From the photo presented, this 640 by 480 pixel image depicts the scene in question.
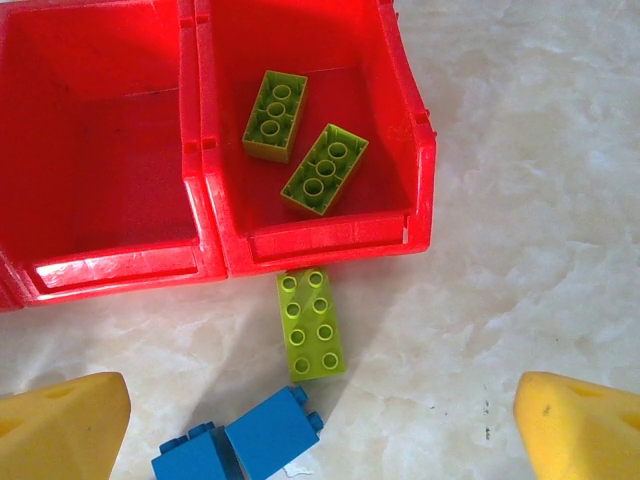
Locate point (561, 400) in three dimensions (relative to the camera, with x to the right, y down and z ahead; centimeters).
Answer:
(4.8, 3.1, 7.8)

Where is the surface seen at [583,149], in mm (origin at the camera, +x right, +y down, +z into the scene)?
(197, -71, 291)

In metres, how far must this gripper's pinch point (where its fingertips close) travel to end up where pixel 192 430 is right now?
0.144

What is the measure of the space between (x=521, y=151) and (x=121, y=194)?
0.294m

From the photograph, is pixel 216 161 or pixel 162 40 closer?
pixel 216 161

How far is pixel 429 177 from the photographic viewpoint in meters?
0.212

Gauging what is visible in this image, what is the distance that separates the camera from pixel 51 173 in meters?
0.254

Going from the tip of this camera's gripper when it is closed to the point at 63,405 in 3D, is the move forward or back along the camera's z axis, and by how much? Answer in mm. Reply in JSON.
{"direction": "back", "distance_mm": 21}

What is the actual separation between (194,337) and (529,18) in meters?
0.375

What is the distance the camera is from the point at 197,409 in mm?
233

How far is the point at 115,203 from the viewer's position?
27.6cm

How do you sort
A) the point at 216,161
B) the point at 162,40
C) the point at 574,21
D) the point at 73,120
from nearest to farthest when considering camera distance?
the point at 216,161
the point at 162,40
the point at 73,120
the point at 574,21

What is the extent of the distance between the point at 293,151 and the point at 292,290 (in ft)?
0.360

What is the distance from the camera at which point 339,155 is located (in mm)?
272

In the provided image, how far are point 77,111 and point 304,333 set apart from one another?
243 millimetres

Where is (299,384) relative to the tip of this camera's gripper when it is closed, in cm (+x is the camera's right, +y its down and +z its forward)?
(-1.3, 4.9, 14.4)

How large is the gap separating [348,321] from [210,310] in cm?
8.9

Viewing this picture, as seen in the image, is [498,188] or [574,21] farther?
[574,21]

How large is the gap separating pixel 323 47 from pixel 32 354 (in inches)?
11.29

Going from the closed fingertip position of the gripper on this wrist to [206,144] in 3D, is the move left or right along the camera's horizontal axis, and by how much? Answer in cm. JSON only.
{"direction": "left", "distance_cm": 5.9}

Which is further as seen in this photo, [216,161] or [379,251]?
[379,251]

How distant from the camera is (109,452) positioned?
3.40 inches

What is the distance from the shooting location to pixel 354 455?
8.79 inches

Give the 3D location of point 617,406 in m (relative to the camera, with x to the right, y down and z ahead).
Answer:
(0.055, 0.030, 0.072)

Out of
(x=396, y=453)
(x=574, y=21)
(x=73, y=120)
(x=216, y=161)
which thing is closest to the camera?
(x=216, y=161)

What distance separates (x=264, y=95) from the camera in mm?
282

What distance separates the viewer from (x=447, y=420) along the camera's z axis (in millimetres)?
229
